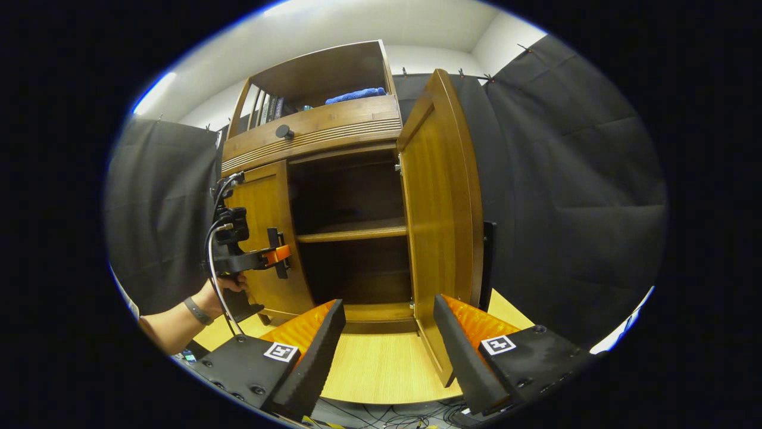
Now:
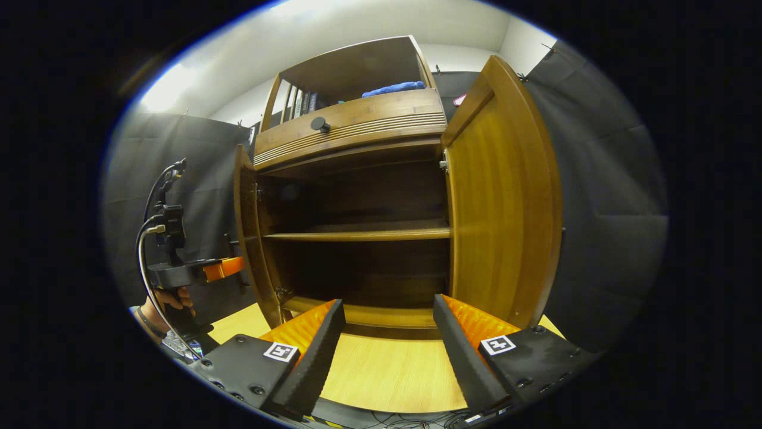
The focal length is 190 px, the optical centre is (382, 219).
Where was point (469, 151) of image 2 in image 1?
[417, 156]
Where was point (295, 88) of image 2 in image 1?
[263, 93]
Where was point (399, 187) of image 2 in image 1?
[362, 188]
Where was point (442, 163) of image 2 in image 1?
[396, 166]
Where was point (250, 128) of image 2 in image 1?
[217, 132]
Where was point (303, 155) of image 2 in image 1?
[269, 161]
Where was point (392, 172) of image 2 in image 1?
[354, 174]
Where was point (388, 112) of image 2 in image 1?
[349, 119]
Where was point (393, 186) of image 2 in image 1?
[356, 188]
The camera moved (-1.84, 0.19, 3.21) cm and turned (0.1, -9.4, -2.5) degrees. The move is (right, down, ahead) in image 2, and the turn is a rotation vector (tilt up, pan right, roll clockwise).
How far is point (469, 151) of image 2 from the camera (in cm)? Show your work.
In image 1: (417, 156)
Lens distortion: too large to triangulate
Estimated depth ≈ 22.0 cm
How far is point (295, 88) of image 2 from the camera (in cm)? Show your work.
In image 1: (263, 93)
Lens distortion: too large to triangulate
Estimated depth ≈ 66.0 cm
